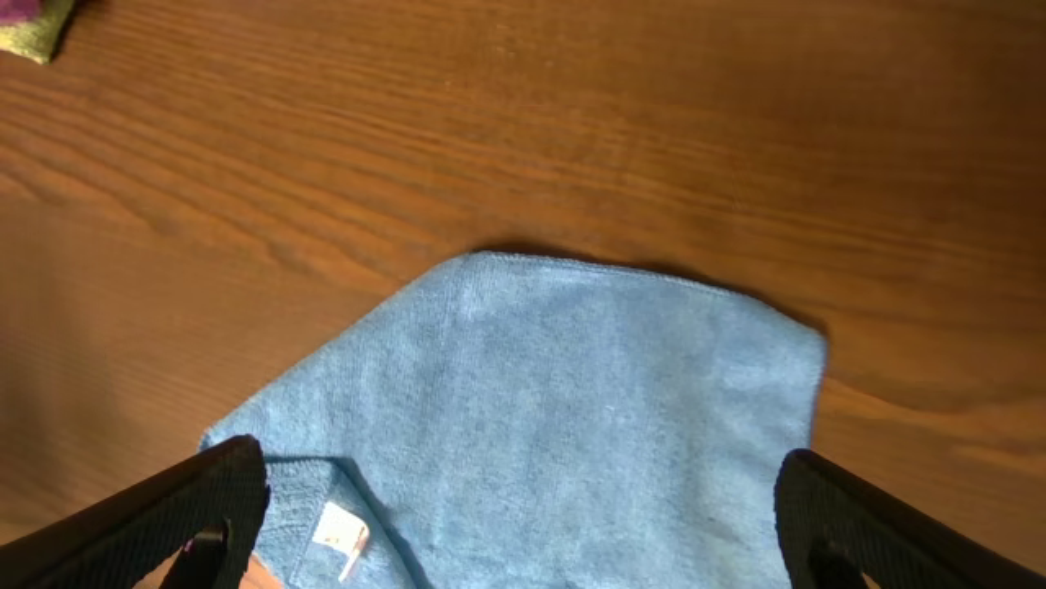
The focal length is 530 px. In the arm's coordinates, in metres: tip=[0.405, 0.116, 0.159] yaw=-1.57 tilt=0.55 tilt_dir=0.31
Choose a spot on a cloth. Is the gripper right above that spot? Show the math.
Cloth: pixel (549, 418)
Spot straight below the gripper: (581, 395)
Error right in the picture ≈ -0.015 m
Error up in the picture ≈ -0.011 m
Picture right, in the arm's axes = (cos(yaw), sin(yaw)) = (cos(-1.57), sin(-1.57)) = (0.001, -1.000)
Picture up, in the arm's axes = (-sin(yaw), cos(yaw)) = (1.000, 0.001)
Move = error right × picture right + error up × picture up = -0.015 × (0.001, -1.000) + (-0.011) × (1.000, 0.001) = (-0.011, 0.015) m
Goal = tip + move = (0.405, 0.116) + (-0.011, 0.015) = (0.394, 0.131) m
Distance to move = √((-0.011)² + 0.015²) = 0.019 m
Lined up (within 0.02 m)? 0.019 < 0.02, so yes
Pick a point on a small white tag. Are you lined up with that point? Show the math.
Small white tag: pixel (344, 532)
Spot straight below the gripper: (581, 395)
Error right in the picture ≈ -0.116 m
Error up in the picture ≈ -0.069 m
Picture right, in the arm's axes = (cos(yaw), sin(yaw)) = (cos(-1.57), sin(-1.57)) = (0.001, -1.000)
Picture up, in the arm's axes = (-sin(yaw), cos(yaw)) = (1.000, 0.001)
Move = error right × picture right + error up × picture up = -0.116 × (0.001, -1.000) + (-0.069) × (1.000, 0.001) = (-0.069, 0.116) m
Goal = tip + move = (0.405, 0.116) + (-0.069, 0.116) = (0.336, 0.232) m
Distance to move = √((-0.069)² + 0.116²) = 0.135 m
Lined up (within 0.02 m)? 0.135 ≥ 0.02, so no
